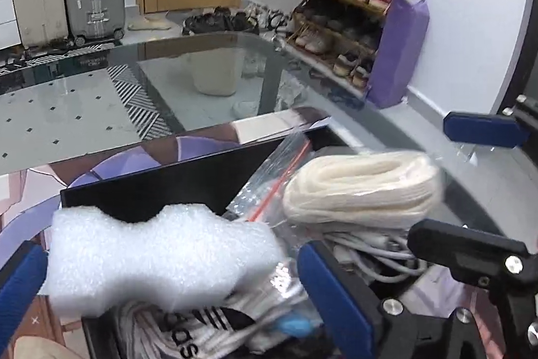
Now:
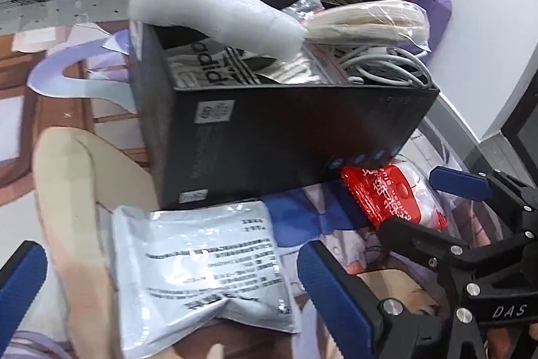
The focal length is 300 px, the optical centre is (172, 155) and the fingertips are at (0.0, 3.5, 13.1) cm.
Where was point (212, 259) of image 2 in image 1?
out of view
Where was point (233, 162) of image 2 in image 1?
out of view
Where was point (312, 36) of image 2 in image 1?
[296, 219]
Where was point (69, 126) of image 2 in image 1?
[39, 335]
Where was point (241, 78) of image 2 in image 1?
[211, 320]
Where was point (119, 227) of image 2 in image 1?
out of view
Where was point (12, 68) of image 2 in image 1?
out of view
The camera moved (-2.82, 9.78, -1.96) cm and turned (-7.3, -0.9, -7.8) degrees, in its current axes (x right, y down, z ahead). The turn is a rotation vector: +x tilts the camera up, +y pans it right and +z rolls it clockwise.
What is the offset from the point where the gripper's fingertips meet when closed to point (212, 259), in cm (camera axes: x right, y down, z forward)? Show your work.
Same point in image 1: out of view, so can't triangulate
Estimated depth: about 12.6 cm
Right of the camera: about 1.7 cm
Down from the camera: about 4.6 cm
From the fingertips = (right, down, depth) - fingertips = (1.7, 4.6, 12.6) - (0.0, 3.5, 13.1) = (1.7, 1.1, -0.5) cm
Is that point where the fingertips would close? yes
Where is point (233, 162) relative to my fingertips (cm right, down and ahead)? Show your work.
Same point in image 1: out of view, so can't triangulate
Estimated depth: about 12.5 cm
Right of the camera = (x - centre x) * depth / focal length = (233 - 172) * 12.5 / 300 = 2.5 cm
Down from the camera = (y - centre y) * depth / focal length = (162 - 155) * 12.5 / 300 = 0.3 cm
From the fingertips = (right, down, depth) - fingertips = (2.5, 0.3, 12.5) - (0.0, 3.5, 13.1) = (2.5, -3.2, -0.6) cm
Is that point where the fingertips would close? no
